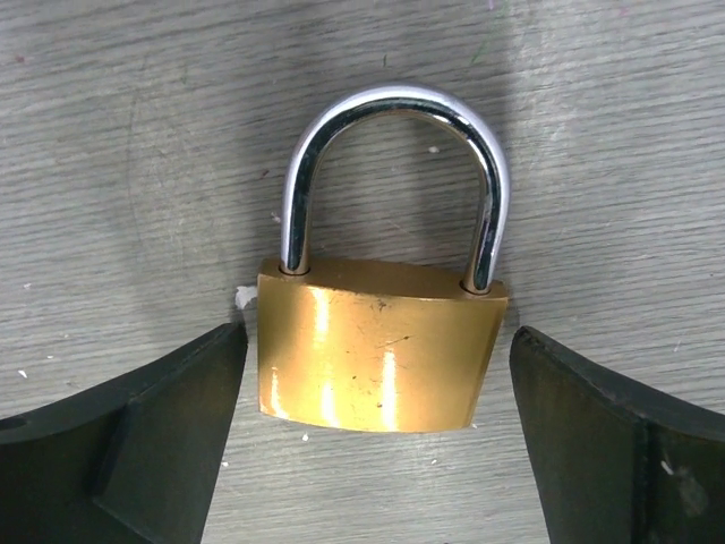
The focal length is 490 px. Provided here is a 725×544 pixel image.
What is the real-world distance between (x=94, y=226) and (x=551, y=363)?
0.123 m

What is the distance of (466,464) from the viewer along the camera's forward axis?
0.604 ft

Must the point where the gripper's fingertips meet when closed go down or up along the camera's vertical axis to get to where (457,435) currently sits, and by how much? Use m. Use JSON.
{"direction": "down", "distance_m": 0.040}

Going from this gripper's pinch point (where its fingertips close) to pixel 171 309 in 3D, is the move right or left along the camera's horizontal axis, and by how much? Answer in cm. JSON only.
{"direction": "left", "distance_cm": 6.0}

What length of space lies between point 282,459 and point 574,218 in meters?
0.133

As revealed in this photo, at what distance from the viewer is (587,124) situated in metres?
0.118

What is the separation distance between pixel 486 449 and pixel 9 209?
0.169 meters

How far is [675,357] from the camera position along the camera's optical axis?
0.511ft

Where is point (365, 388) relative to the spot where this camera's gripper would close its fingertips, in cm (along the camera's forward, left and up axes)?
(-1.5, 0.3, -1.2)

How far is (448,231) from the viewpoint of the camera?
134mm

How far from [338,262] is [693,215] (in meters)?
0.099

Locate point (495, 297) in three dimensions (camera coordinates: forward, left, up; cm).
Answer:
(12.9, -3.5, -0.7)

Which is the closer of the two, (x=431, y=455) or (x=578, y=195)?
(x=578, y=195)

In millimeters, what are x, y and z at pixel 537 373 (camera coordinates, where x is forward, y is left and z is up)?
(122, -45, -26)

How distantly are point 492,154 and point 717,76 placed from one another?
5.7 centimetres

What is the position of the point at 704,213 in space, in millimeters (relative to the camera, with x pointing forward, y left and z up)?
(129, -94, 16)

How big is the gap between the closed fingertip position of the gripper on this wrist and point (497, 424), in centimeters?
6.2

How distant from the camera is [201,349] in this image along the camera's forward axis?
0.397ft

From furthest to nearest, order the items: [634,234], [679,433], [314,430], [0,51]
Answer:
[314,430] → [634,234] → [0,51] → [679,433]

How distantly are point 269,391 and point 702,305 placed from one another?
0.439 ft

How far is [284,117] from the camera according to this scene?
0.389 ft

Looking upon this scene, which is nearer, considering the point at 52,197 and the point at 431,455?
the point at 52,197

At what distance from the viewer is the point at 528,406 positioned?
0.427 ft

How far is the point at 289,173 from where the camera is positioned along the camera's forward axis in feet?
0.388

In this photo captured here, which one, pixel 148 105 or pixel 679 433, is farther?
pixel 148 105

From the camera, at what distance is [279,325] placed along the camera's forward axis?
5.19 inches

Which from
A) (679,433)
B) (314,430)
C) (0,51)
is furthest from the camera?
(314,430)
